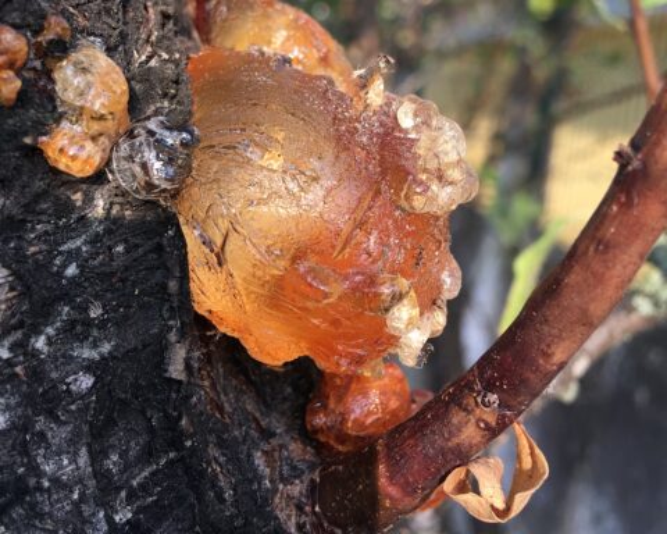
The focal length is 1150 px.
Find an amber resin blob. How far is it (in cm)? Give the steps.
Position in the image: (318, 213)
Opposite edges: (221, 49), (407, 363)
Size in pixels = √((407 − 221)² + (363 − 49)²) = 365 px
Real size ≈ 4.6 cm
Depth = focal length × real size / size in pixels = 1150 × 4.6 / 365 = 14.5 cm
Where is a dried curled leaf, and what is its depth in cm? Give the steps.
Position in the image: (492, 479)
Opposite edges: (459, 504), (545, 458)
Size in pixels = √((545 − 459)² + (504 − 458)²) = 98 px
Real size ≈ 1.2 cm
Depth = focal length × real size / size in pixels = 1150 × 1.2 / 98 = 14.1 cm
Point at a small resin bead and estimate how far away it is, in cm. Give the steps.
Position in the image: (153, 159)
Opposite edges: (121, 184), (192, 128)
Size in pixels = √((192 − 121)² + (184 − 128)²) = 90 px
Real size ≈ 1.1 cm
Depth = focal length × real size / size in pixels = 1150 × 1.1 / 90 = 14.1 cm
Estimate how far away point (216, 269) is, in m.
0.15
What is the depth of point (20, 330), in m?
0.14
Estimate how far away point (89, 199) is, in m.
0.14
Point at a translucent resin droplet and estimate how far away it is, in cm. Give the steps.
Position in the image: (86, 111)
Opposite edges: (75, 175), (97, 49)
Size in pixels = √((97 − 75)² + (175 − 49)²) = 128 px
Real size ≈ 1.5 cm
Depth = focal length × real size / size in pixels = 1150 × 1.5 / 128 = 13.5 cm
